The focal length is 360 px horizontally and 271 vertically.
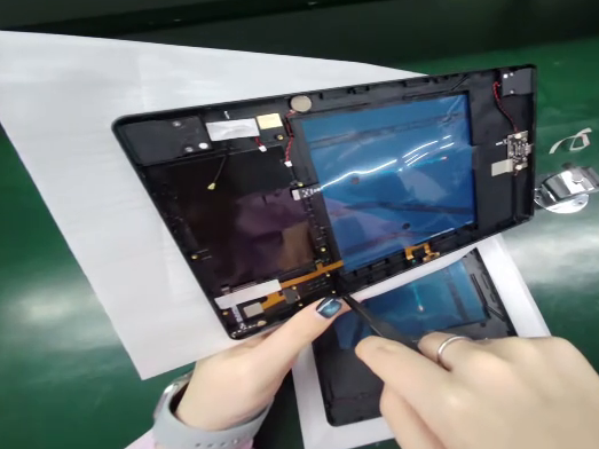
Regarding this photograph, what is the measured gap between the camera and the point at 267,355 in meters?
0.204

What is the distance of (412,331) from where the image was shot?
289 mm

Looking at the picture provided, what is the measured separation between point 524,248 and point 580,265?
0.165 ft

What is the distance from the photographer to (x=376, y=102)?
0.172 m

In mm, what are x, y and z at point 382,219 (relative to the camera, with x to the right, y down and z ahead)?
(49, -4, 210)

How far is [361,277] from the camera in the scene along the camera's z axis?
0.227 metres

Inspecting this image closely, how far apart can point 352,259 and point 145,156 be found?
0.425 ft

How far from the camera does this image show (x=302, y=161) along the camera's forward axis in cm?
17.7

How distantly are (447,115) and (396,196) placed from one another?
0.234 feet

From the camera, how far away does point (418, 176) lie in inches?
7.99

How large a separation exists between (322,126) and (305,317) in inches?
5.40

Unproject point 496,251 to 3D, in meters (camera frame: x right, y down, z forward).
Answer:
(0.168, 0.033, 0.287)

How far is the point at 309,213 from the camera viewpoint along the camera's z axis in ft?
0.638

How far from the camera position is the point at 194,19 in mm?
501

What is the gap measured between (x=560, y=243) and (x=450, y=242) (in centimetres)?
13.9

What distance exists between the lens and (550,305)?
0.920 ft

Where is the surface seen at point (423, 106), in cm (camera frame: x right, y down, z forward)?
(6.9, -8.8, 18.1)
